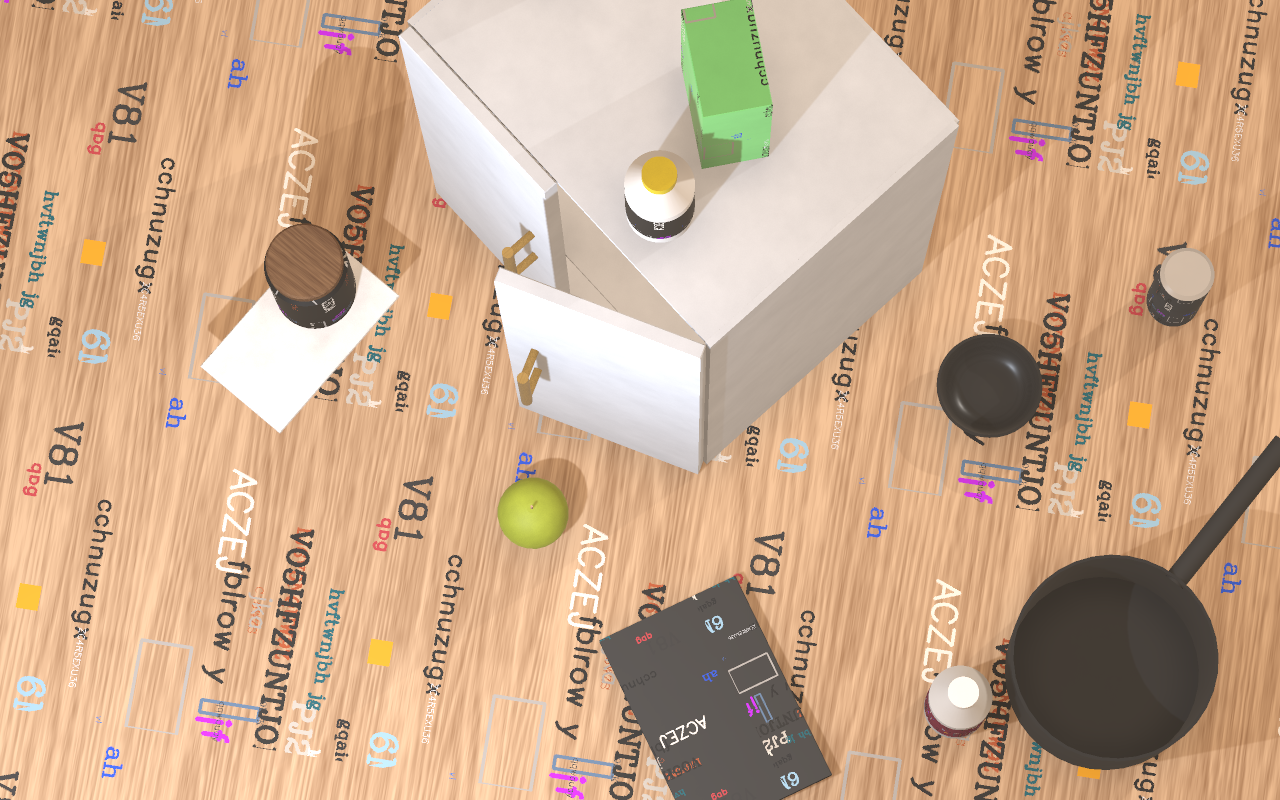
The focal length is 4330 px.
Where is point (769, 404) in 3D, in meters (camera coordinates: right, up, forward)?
(0.129, -0.004, 4.307)

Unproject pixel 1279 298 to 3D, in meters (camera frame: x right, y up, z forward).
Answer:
(0.641, 0.102, 4.344)

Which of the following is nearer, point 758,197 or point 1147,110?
point 758,197

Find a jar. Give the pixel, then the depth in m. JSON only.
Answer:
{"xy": [310, 276], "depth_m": 4.146}

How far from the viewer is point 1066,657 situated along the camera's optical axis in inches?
168.36

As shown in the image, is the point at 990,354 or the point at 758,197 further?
the point at 990,354

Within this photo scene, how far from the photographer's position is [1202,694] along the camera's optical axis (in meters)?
4.216

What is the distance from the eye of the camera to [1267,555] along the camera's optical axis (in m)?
4.297

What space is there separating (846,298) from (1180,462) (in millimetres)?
431

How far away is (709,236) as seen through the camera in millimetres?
3746

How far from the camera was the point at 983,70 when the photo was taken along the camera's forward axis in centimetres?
439.0

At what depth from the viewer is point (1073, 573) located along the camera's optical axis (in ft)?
13.895

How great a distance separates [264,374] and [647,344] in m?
0.638

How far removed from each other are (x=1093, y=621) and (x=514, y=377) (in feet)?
2.057

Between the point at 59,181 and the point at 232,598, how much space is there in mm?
462

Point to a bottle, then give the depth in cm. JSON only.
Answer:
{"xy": [659, 196], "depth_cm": 363.8}

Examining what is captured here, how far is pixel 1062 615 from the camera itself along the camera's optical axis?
14.055 feet

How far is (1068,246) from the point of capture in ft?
14.291
